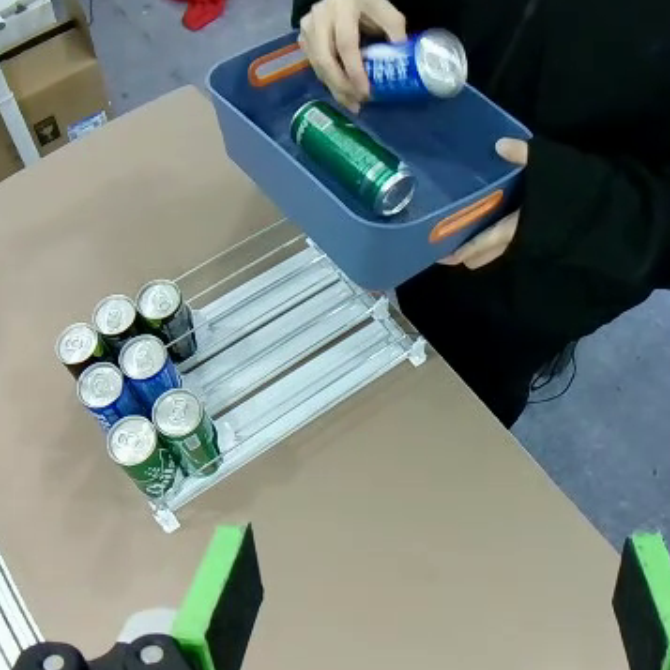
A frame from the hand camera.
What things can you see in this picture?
There are drink cans, a blue bin with orange handles, a sliding rack, a table, cardboard boxes, a person in black and green-tipped gripper jaws.

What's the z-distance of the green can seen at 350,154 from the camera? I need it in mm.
598 millimetres

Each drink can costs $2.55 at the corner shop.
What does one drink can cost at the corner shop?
$2.55

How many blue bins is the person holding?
Just one

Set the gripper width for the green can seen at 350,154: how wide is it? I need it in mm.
51 millimetres

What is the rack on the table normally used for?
It is normally used to keep drink cans lined up in neat rows.

